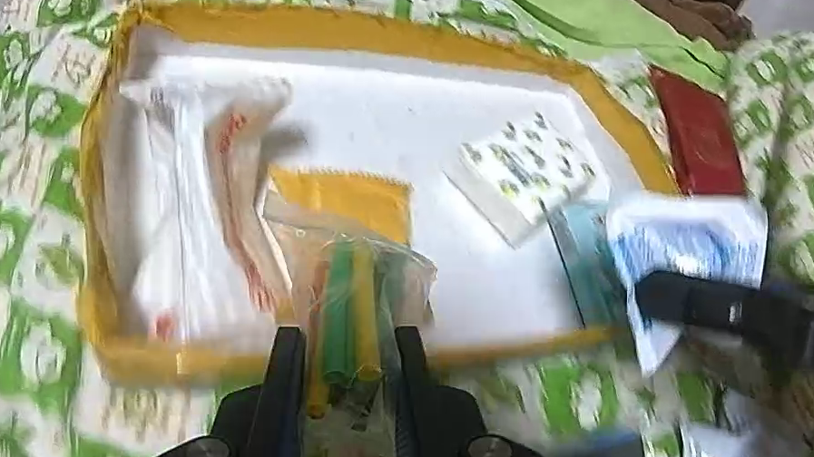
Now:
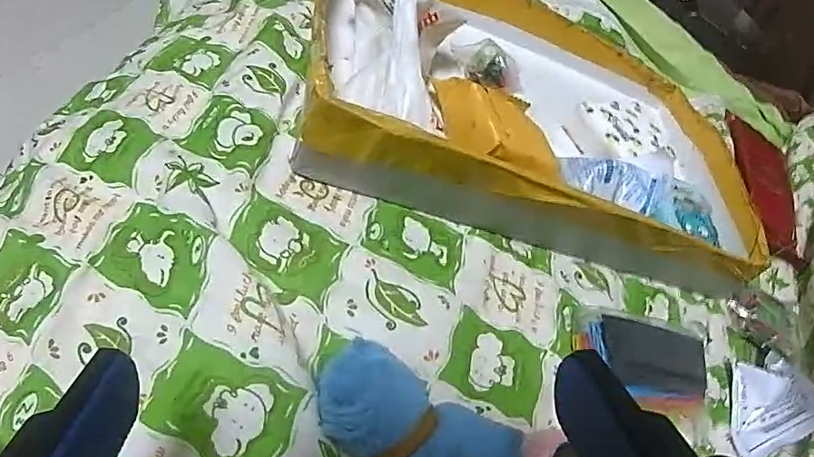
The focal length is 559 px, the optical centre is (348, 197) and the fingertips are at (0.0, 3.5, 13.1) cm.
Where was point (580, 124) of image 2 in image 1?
[468, 176]
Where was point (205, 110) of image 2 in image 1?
[6, 326]
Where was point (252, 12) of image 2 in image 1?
[39, 154]
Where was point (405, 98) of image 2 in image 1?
[205, 284]
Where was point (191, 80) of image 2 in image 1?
out of view
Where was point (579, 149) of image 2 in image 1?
[476, 207]
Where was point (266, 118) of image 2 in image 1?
[67, 326]
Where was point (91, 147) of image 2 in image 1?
out of view
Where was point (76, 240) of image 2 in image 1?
out of view
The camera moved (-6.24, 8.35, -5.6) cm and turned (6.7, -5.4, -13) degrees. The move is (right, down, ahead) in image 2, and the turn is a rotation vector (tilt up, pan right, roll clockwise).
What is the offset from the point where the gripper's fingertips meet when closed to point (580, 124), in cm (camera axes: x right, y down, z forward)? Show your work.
In image 1: (468, 176)
Lens distortion: large, but it mostly cancels out here
With the camera's turn undone = (468, 176) rotated by (-6.7, 5.4, 13) degrees = (519, 276)
Disparity in y = 276 - 124 = 152 px
Pixels from centre = 276 - 197 = 79 px
Depth = (focal length * move down - pixels from centre * move ahead) / disparity = (559 * 8.35 - 79 * (-5.6)) / 152 = (4667.65 - (-442.4)) / 152 = 5110.05 / 152 = 33.6 cm
Right of the camera: about 15.0 cm
Down from the camera: about -4.7 cm
From the fingertips = (right, down, depth) - fingertips = (15.0, -4.7, 33.6) - (0.0, 3.5, 13.1) = (15.0, -8.2, 20.5) cm
Would the fingertips close on that exact spot? no
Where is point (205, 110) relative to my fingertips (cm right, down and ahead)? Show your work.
In image 1: (6, 326)
Lens distortion: large, but it mostly cancels out here
With the camera's turn undone = (6, 326) rotated by (-6.7, 5.4, 13) degrees = (40, 314)
Disparity in y = 314 - 110 = 204 px
Pixels from centre = 314 - 197 = 117 px
Depth = (focal length * move down - pixels from centre * move ahead) / disparity = (559 * 8.35 - 117 * (-5.6)) / 204 = (4667.65 - (-655.2)) / 204 = 5322.85 / 204 = 26.1 cm
Right of the camera: about -6.9 cm
Down from the camera: about -4.2 cm
From the fingertips = (right, down, depth) - fingertips = (-6.9, -4.2, 26.1) - (0.0, 3.5, 13.1) = (-6.9, -7.7, 13.0) cm
Would the fingertips close on that exact spot? no
